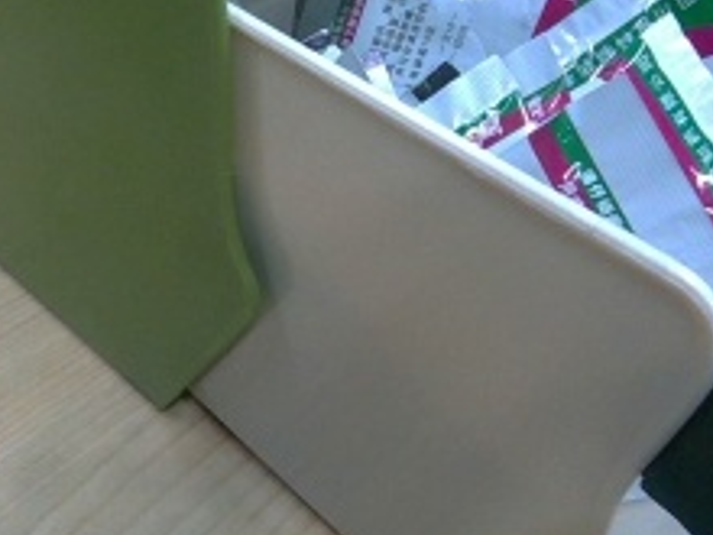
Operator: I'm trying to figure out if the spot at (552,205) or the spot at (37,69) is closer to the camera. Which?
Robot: the spot at (552,205)
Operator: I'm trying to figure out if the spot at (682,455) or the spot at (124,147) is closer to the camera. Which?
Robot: the spot at (682,455)
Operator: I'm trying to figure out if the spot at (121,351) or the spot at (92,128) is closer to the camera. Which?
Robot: the spot at (92,128)
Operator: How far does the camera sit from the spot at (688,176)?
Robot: about 17.5 centimetres
